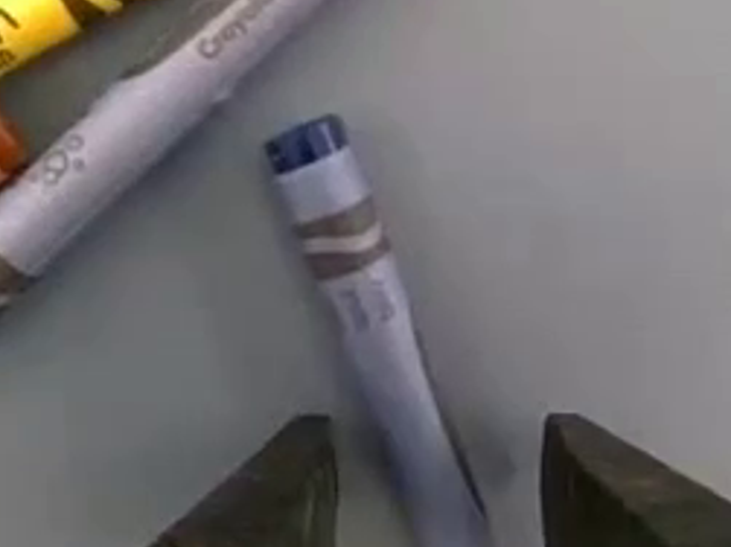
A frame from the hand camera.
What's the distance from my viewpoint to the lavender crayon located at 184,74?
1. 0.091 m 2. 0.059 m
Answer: 1. 0.091 m
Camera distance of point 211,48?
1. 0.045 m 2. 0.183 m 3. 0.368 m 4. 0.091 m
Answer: 4. 0.091 m
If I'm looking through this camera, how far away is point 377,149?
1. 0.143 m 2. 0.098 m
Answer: 2. 0.098 m
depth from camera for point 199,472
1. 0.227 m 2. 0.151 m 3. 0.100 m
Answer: 3. 0.100 m
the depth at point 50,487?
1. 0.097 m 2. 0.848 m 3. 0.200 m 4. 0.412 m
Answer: 1. 0.097 m
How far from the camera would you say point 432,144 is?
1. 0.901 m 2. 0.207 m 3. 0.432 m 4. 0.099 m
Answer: 4. 0.099 m
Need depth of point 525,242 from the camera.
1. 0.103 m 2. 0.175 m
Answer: 1. 0.103 m
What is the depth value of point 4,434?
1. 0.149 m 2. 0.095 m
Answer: 2. 0.095 m
